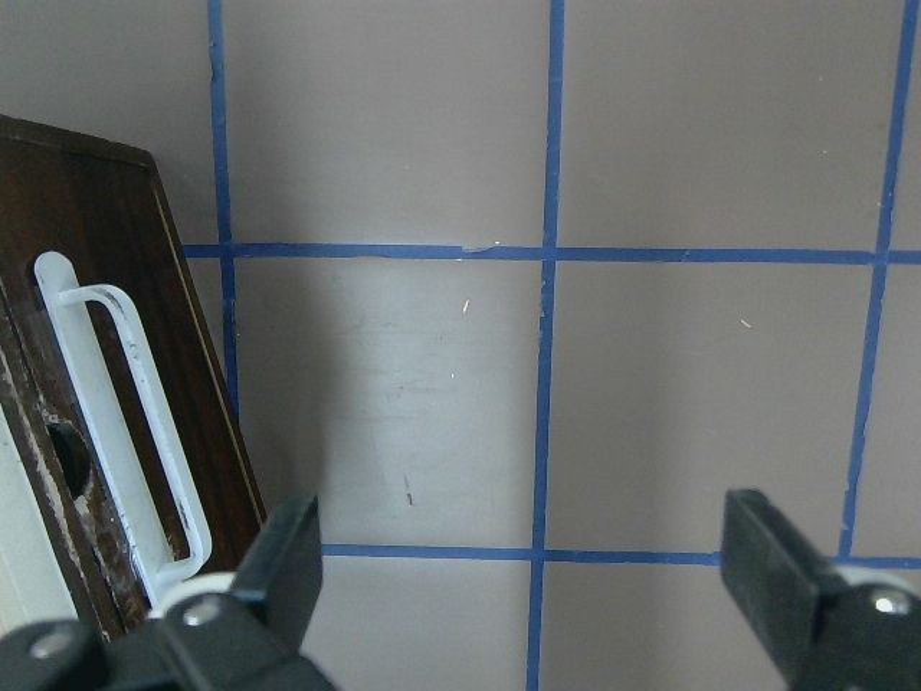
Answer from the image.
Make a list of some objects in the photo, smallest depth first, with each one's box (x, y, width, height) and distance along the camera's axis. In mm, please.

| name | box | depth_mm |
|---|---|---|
| white plastic handle | [35, 252, 177, 356] | 331 |
| dark brown wooden board | [0, 117, 263, 519] | 396 |

